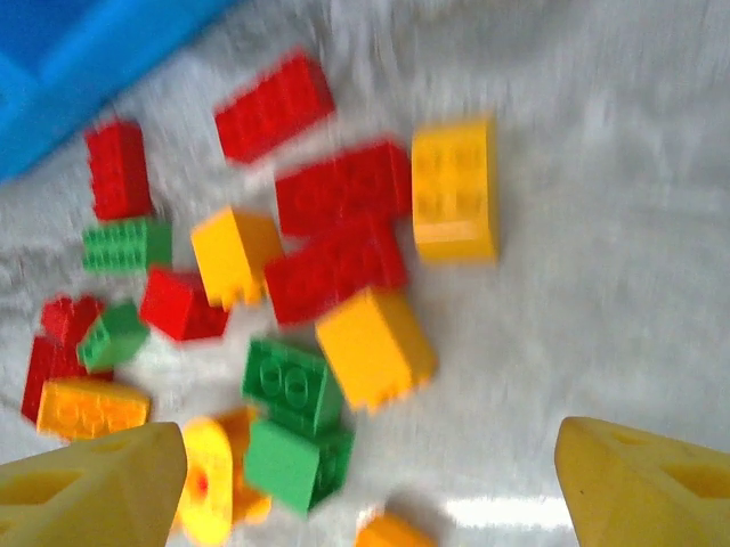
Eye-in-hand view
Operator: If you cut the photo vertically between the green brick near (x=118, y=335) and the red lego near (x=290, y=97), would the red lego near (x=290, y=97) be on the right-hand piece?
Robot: yes
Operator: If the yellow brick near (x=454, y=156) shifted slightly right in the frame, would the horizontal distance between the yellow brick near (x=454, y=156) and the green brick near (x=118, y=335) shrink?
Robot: no
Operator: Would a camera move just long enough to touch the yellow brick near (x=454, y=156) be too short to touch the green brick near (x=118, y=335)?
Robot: yes
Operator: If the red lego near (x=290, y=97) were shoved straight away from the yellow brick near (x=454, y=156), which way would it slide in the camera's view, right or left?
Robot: left
